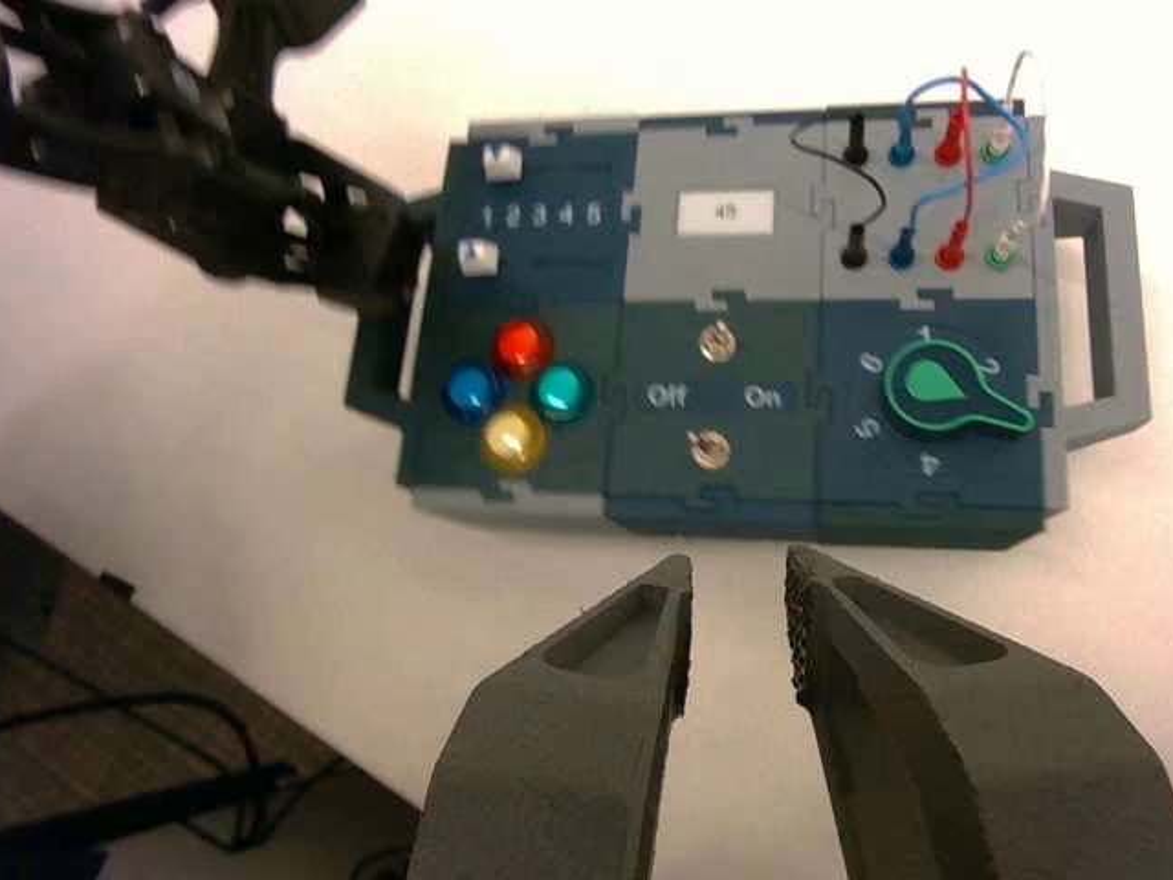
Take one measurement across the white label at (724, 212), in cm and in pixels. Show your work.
Physical size ≈ 4.9 cm
Edge pixels: (677, 212), (772, 212)
Apparent size = 772 − 677 = 95 px
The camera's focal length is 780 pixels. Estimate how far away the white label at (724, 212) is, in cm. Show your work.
Depth = focal length × physical size / apparent size = 780 × 4.9 / 95 = 40.2 cm
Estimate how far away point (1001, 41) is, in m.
0.491
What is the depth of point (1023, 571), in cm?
41.5
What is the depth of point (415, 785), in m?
0.443
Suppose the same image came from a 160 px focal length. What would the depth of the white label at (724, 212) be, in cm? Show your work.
Depth = focal length × physical size / apparent size = 160 × 4.9 / 95 = 8.3 cm
